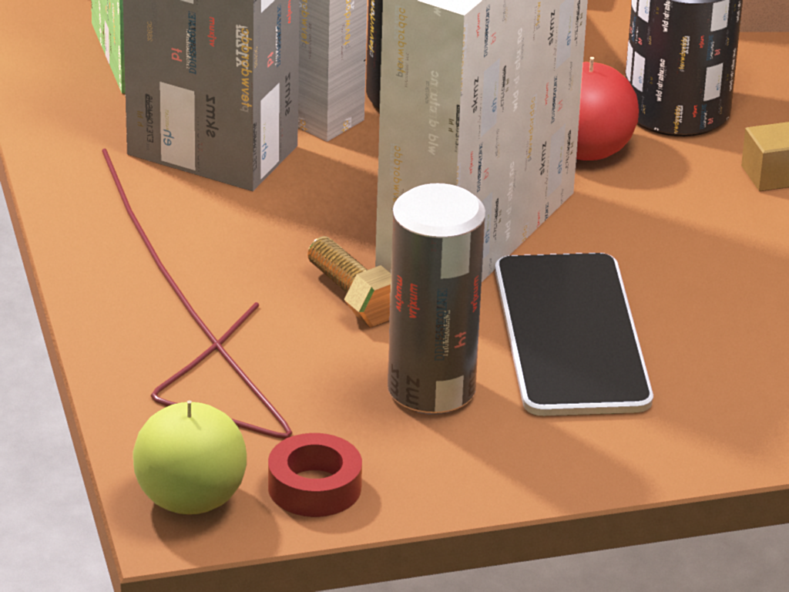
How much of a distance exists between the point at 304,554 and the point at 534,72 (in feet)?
1.202

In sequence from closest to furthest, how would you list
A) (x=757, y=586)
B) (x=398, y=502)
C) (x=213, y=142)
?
(x=398, y=502), (x=213, y=142), (x=757, y=586)

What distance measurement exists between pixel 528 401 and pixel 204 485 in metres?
0.223

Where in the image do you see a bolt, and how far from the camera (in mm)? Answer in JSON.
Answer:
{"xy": [354, 280], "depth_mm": 1903}

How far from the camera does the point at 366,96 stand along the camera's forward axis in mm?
2135

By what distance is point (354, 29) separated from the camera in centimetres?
205.7

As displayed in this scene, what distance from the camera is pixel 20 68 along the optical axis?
215.2 centimetres

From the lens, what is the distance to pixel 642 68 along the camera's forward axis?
6.839 ft

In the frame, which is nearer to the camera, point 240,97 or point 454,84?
point 454,84

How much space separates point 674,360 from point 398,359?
18.2 cm

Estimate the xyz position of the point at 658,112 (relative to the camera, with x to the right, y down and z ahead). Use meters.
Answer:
(0.178, -0.124, 2.092)

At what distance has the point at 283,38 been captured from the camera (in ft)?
6.589

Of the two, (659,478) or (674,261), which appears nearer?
(659,478)

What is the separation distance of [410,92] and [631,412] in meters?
0.233

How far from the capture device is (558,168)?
2004 millimetres

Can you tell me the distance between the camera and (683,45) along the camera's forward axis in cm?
205.8

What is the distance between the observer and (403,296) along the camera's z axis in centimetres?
179.6

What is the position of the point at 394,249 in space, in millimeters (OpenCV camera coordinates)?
(0, -27, 1789)
